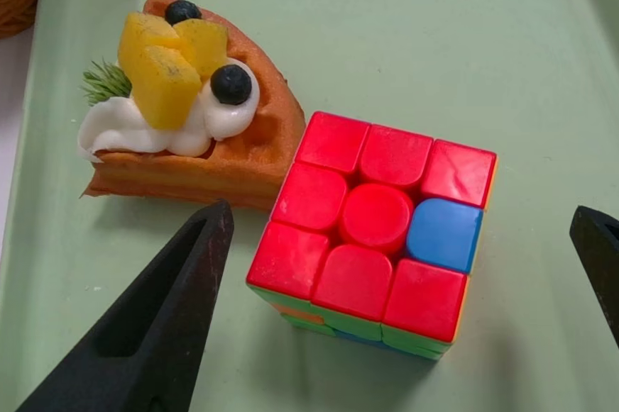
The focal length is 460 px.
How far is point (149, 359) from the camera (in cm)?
7.4
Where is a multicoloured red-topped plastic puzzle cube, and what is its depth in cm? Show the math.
Location: (374, 235)
Endpoints: (272, 210), (473, 258)
Span in pixels = √((473 − 272)² + (258 − 210)²) = 207 px
Actual span ≈ 5.5 cm
Distance from the camera = focal length × actual span / span in pixels = 460 × 5.5 / 207 = 12.2 cm
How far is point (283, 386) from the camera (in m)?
0.164
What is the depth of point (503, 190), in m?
0.186
